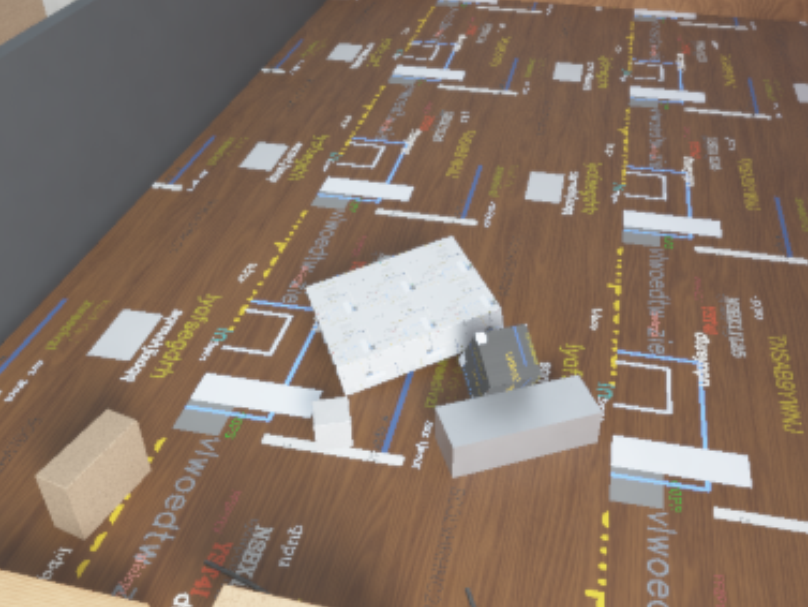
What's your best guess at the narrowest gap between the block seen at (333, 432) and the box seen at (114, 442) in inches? 5.3 inches.
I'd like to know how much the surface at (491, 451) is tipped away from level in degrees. 89 deg.
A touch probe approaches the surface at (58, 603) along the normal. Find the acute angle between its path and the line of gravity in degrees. 0 deg.
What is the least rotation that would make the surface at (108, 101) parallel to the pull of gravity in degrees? 0 deg.
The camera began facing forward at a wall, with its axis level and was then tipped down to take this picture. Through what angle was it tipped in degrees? 38 deg.
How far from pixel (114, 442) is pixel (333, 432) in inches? 6.6 inches.
